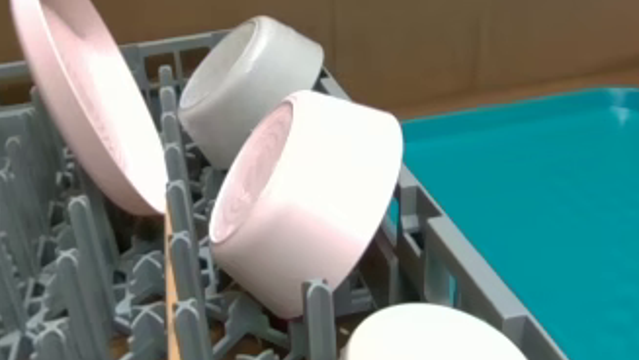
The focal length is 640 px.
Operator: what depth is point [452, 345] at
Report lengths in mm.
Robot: Point [452, 345] sits about 191 mm away.
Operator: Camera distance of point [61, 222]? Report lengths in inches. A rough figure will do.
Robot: It's 18 in away.
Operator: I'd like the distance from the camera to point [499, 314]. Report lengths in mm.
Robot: Roughly 218 mm.
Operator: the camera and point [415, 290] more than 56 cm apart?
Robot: No.
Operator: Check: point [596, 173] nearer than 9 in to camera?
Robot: No.
